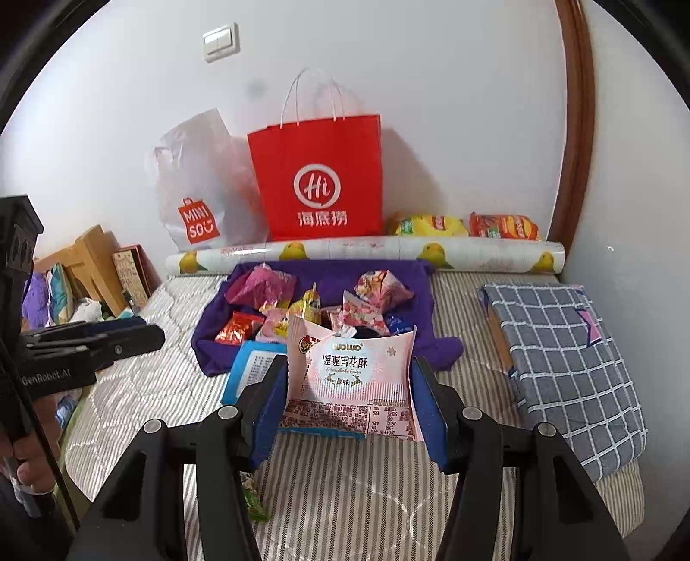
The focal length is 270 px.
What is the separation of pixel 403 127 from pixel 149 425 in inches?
22.90

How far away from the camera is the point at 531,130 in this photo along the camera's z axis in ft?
1.34

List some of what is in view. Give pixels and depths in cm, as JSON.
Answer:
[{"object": "pink pastry packet", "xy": [352, 375], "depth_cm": 10.7}]

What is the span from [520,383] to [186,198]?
633 millimetres

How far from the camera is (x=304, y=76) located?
15.72 inches

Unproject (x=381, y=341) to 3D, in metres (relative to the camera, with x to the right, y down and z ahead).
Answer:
(0.014, 0.021, 0.114)

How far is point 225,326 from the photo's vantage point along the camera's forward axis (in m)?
0.37

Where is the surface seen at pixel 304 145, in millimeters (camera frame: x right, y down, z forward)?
(-76, -247, 391)

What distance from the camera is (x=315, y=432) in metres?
0.26

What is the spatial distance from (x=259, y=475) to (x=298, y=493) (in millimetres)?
48

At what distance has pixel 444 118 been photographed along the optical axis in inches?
17.16

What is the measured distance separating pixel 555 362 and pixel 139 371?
636 millimetres

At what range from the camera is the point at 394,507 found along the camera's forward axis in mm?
196

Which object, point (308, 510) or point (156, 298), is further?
point (156, 298)

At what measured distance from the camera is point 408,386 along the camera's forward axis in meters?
0.10

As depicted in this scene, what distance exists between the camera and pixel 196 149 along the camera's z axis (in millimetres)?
362

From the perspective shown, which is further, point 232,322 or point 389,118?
point 389,118

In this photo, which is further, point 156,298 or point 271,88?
point 156,298
